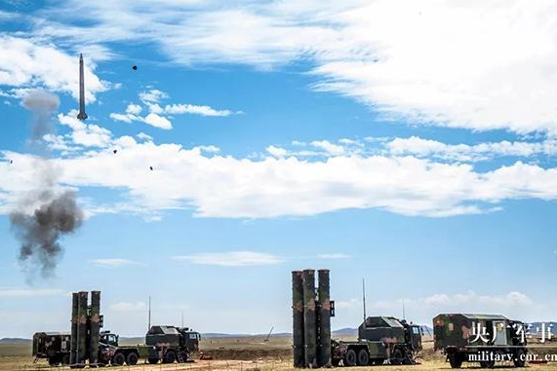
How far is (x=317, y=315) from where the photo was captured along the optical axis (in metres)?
41.4

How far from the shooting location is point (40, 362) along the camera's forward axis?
6081 centimetres

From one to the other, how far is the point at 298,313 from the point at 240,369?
173 inches

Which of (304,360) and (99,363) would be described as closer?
(304,360)

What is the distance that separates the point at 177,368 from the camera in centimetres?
4582

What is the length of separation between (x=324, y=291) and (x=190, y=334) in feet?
60.8

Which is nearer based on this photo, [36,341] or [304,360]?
[304,360]

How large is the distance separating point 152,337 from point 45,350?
7423 millimetres

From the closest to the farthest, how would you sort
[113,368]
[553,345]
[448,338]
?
[448,338], [113,368], [553,345]

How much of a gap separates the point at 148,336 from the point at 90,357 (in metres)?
5.40

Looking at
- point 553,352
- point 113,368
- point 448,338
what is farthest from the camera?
point 553,352

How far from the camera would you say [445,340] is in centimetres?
4026

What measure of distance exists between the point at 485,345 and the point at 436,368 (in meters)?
2.94

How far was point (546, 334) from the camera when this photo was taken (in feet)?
128

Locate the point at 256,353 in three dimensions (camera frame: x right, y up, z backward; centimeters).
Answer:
(-210, -1584, -7201)

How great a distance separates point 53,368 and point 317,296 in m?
19.7

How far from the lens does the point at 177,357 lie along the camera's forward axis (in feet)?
181

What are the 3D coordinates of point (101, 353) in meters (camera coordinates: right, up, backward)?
(-11.83, -11.31, -51.46)

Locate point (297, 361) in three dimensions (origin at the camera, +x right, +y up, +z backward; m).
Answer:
(1.01, -9.59, -41.66)

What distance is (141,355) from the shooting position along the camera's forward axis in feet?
174

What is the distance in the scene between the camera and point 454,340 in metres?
39.9

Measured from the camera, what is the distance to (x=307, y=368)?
133 feet

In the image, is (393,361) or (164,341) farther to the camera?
(164,341)
